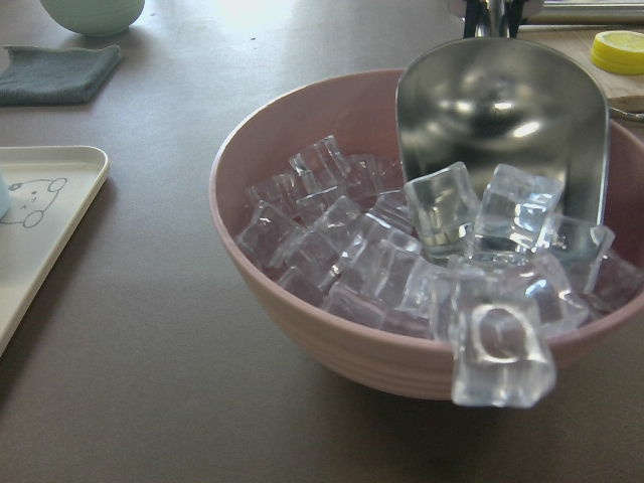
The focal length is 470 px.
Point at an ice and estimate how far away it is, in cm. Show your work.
Position in the image: (444, 201)
Opposite edges: (415, 225), (477, 200)
Span in pixels = √((477 - 415)² + (225 - 200)²) = 67 px
True span ≈ 2.5 cm
Depth = focal length × true span / span in pixels = 470 × 2.5 / 67 = 17.5 cm
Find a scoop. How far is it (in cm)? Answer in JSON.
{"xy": [484, 103], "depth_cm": 24.1}
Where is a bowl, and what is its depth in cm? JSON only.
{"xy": [88, 17], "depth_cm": 58.0}
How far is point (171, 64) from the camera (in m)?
0.54
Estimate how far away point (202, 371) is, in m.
0.25
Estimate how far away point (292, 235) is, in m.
0.22
